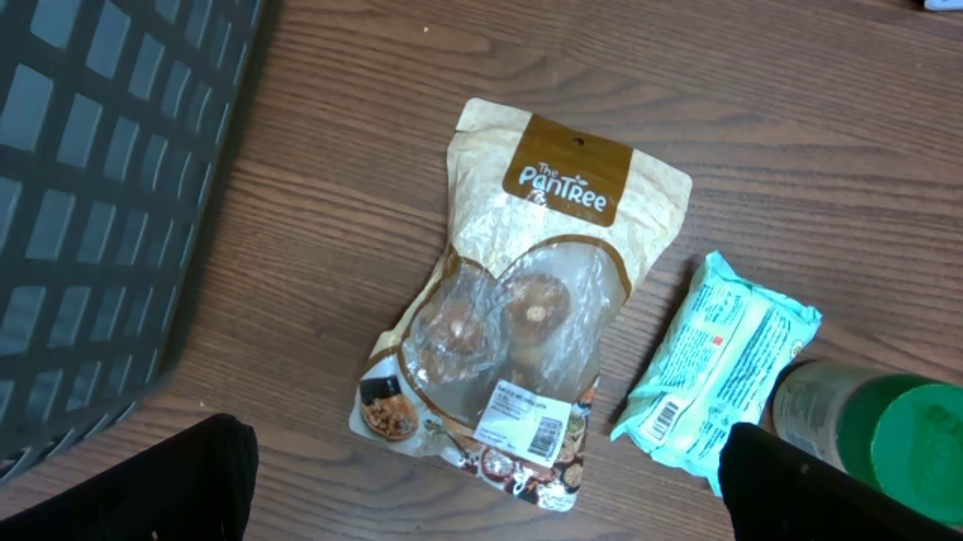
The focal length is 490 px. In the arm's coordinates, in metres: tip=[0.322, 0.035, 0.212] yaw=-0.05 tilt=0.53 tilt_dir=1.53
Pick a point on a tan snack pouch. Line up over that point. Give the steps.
Tan snack pouch: pixel (476, 392)
Where the gripper would land: (482, 355)
Gap right in the picture ≈ -0.003 m
Gap up in the picture ≈ -0.021 m
Picture right, in the arm's axes = (cos(yaw), sin(yaw)) = (cos(-0.05), sin(-0.05)) = (0.999, -0.050)
Picture up, in the arm's axes = (-sin(yaw), cos(yaw)) = (0.050, 0.999)
Move = gap right × picture right + gap up × picture up = -0.003 × (0.999, -0.050) + (-0.021) × (0.050, 0.999) = (-0.004, -0.021) m
Target = tip + move = (0.322, 0.035) + (-0.004, -0.021) = (0.318, 0.014) m
Length of the move = √((-0.004)² + (-0.021)²) = 0.021 m
Lined up before moving (within 0.02 m)? 0.021 ≥ 0.02, so no
